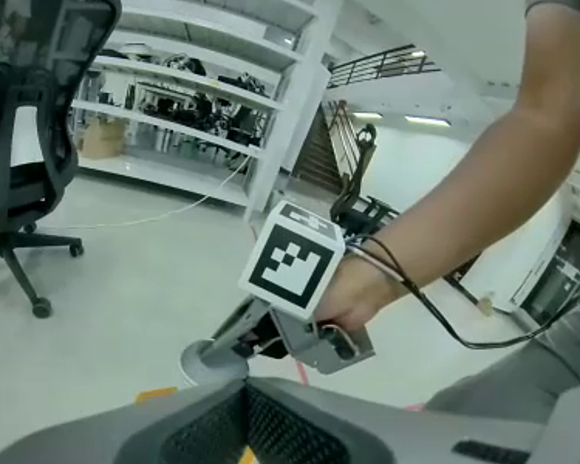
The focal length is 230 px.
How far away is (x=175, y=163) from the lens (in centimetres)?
237.0

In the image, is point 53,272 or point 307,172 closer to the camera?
point 53,272

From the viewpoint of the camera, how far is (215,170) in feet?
8.803

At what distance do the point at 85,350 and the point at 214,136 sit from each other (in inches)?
68.41

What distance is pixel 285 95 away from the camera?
2059mm

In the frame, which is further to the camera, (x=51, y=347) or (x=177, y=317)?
(x=177, y=317)

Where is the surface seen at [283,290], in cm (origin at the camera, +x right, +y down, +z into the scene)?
(-0.5, 4.9, 19.4)

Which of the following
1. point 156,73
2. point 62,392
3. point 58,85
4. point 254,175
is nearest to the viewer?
point 62,392

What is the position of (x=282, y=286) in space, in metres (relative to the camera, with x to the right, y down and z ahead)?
(-0.006, 0.046, 0.194)

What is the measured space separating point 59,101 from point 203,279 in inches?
37.81

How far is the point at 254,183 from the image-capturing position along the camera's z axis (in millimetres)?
2279

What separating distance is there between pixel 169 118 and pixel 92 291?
161.0 centimetres

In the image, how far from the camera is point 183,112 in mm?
1793

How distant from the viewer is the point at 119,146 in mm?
1893

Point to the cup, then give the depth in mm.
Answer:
(211,361), 217 mm

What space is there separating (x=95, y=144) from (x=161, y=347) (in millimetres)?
1938

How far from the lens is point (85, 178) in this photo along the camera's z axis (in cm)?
161.2

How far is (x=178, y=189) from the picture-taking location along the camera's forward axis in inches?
87.63

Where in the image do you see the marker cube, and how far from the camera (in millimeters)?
[296, 259], 193 millimeters
